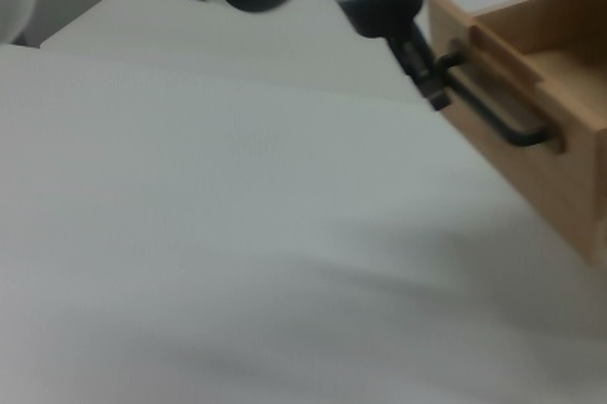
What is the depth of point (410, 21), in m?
0.81
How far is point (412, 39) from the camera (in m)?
0.82
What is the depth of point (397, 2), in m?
0.79
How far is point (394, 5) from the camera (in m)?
0.80
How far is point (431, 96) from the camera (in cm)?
88.8
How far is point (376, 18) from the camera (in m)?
0.80
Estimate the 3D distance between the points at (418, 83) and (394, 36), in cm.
4.9
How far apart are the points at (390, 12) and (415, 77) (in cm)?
6.4
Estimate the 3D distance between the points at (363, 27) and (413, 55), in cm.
5.3
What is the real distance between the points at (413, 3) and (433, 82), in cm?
7.8
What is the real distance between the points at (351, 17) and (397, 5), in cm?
4.4
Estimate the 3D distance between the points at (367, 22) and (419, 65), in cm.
6.2
